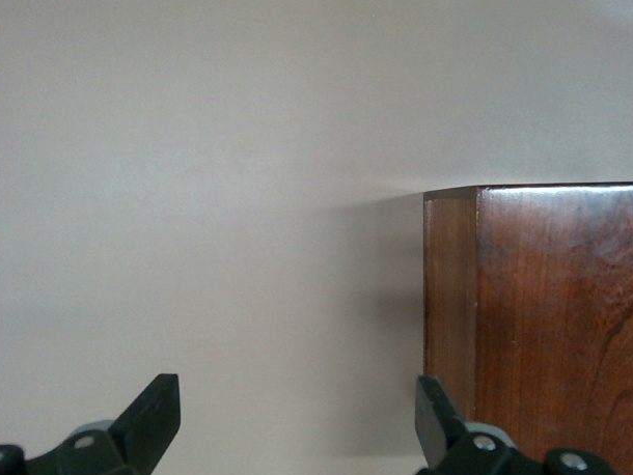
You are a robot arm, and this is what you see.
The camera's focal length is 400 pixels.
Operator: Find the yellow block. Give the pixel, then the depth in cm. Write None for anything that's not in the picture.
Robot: None
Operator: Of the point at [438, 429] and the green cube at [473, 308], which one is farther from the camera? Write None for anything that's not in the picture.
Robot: None
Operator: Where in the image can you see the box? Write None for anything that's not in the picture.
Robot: [549, 323]
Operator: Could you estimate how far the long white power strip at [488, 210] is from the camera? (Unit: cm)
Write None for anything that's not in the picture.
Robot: None
